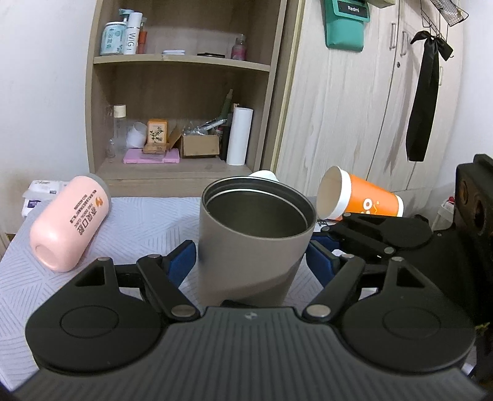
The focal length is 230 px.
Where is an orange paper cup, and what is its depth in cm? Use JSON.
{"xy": [357, 200], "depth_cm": 29.8}
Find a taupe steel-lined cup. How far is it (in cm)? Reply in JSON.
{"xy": [253, 244], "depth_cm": 10.9}
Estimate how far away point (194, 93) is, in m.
0.760
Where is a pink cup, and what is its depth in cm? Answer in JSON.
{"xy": [71, 225], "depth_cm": 16.1}
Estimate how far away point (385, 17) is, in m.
0.478
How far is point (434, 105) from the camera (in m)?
0.544
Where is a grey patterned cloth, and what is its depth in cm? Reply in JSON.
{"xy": [148, 222], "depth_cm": 26.3}
